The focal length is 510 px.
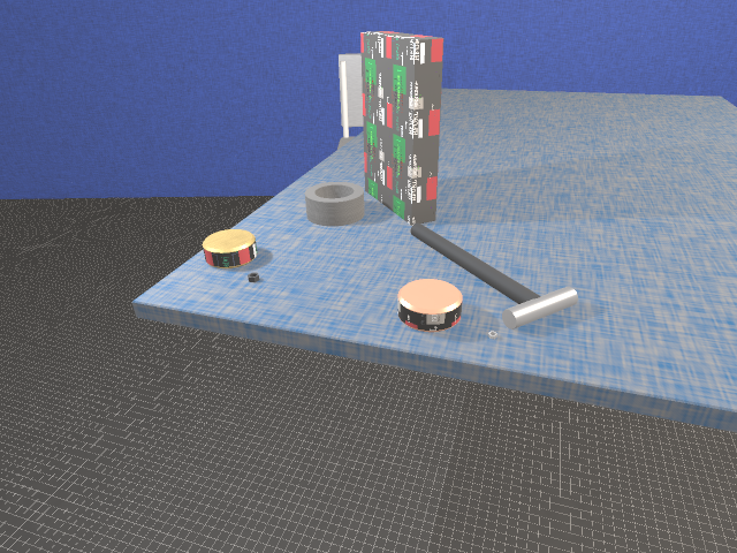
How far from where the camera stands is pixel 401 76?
0.856m

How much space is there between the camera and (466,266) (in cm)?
77.4

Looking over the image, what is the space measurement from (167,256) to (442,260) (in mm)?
2001

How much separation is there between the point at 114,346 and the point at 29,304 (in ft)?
1.885

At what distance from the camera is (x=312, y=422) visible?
1.507m

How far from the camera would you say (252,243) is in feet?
2.708

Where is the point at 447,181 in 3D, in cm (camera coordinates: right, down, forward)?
(18.0, -21.7, 115.8)

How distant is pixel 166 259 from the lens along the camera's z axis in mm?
2456

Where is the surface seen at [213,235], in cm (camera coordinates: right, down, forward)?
(-25.8, -6.8, 84.5)

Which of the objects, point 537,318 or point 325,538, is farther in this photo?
point 325,538

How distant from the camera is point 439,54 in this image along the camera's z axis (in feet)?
2.685

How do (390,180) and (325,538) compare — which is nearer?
(390,180)

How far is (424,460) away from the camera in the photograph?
1376mm

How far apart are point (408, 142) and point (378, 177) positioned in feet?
0.528

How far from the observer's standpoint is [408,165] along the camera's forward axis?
90.4 centimetres

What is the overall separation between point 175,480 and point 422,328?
1014 millimetres

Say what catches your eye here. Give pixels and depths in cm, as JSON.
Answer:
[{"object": "can", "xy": [430, 304], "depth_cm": 64.5}, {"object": "box", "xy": [402, 121], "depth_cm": 88.7}, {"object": "hammer", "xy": [500, 282], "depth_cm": 71.7}]

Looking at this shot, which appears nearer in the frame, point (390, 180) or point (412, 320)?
point (412, 320)
